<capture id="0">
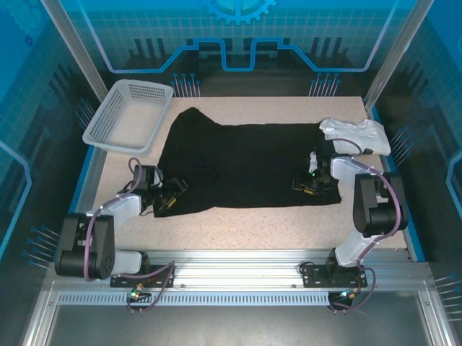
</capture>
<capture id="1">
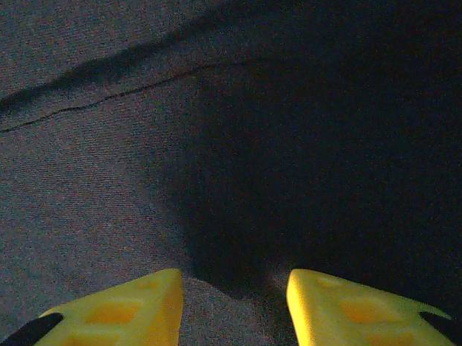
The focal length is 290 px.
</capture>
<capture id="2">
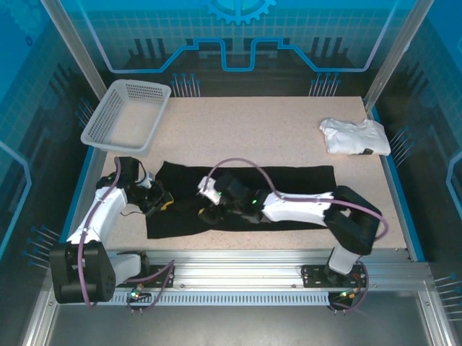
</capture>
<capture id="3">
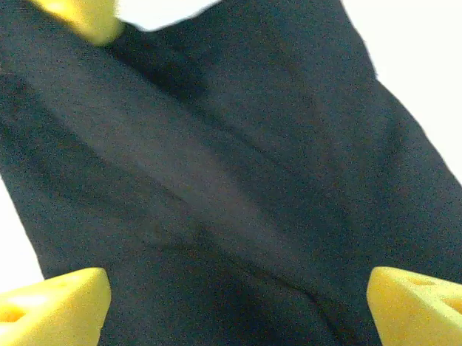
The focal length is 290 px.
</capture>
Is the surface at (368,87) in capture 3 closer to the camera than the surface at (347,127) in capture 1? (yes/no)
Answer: No.
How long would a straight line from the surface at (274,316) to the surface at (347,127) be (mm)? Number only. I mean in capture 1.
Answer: 67
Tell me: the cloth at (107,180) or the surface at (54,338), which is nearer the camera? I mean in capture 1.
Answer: surface at (54,338)
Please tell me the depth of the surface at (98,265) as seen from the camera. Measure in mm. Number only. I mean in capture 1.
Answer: 120
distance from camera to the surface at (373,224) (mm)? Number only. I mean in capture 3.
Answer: 182
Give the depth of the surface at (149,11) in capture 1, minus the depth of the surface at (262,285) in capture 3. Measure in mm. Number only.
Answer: -87
